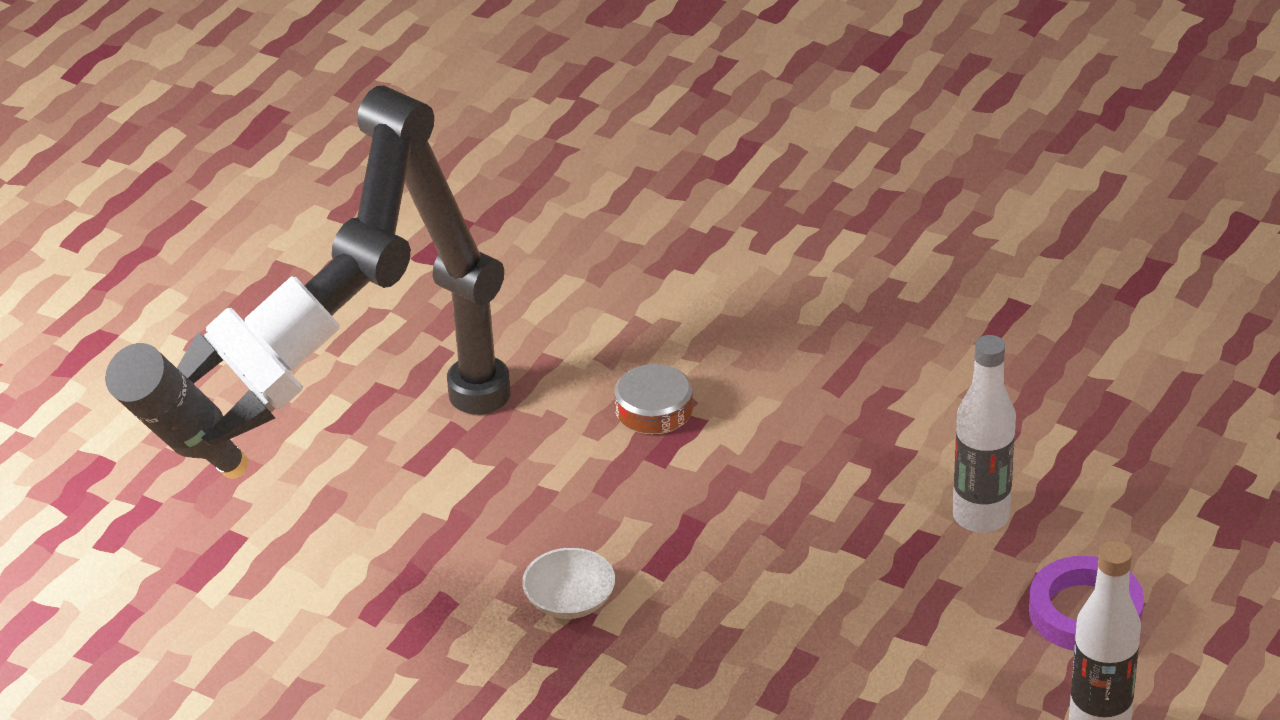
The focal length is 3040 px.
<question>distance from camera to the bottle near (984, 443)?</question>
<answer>The bottle near (984, 443) sits about 10.1 ft away.</answer>
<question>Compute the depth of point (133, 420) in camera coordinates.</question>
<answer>About 11.0 ft.</answer>
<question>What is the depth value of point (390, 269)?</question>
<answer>The depth is 9.7 ft.</answer>
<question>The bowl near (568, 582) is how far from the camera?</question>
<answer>The camera is 10.2 ft from the bowl near (568, 582).</answer>
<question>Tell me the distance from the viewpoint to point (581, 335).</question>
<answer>Estimated at 11.3 ft.</answer>
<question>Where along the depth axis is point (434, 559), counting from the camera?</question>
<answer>Roughly 10.4 ft.</answer>
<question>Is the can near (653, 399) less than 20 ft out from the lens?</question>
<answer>Yes</answer>
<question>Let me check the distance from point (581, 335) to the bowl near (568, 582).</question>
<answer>Estimated: 1.3 ft.</answer>
